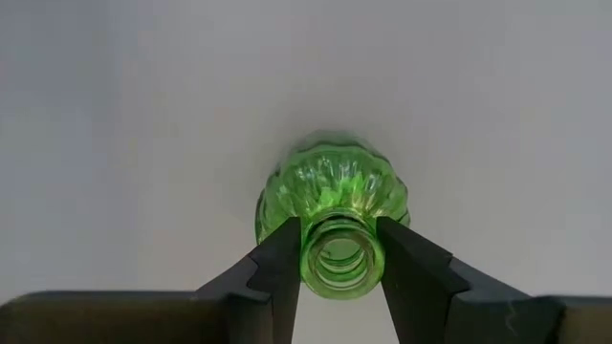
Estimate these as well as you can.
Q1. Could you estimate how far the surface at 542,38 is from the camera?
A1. Approx. 15.1 centimeters.

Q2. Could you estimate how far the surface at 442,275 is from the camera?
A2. Approx. 6.5 centimeters.

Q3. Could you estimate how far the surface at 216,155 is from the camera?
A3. Approx. 16.4 centimeters.

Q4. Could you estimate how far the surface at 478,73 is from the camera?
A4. Approx. 15.5 centimeters.

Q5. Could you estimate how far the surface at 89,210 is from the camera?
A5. Approx. 17.1 centimeters.

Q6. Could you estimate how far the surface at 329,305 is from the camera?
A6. Approx. 18.2 centimeters.

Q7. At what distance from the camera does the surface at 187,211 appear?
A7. Approx. 17.0 centimeters.

